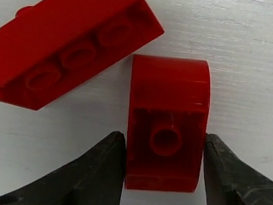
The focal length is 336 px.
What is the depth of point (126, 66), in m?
0.148
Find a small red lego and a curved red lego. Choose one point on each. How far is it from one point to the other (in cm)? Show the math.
Small red lego: pixel (166, 124), depth ≈ 13.0 cm
Curved red lego: pixel (66, 53), depth ≈ 11.7 cm
Offset across the image ≈ 4.3 cm
Depth offset = 13.0 - 11.7 = 1.3 cm
Total distance = sqrt(offset across the image^2 + depth offset^2) = sqrt(4.3^2 + 1.3^2) = 4.5 cm
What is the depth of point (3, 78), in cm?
11.2
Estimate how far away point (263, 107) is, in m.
0.161
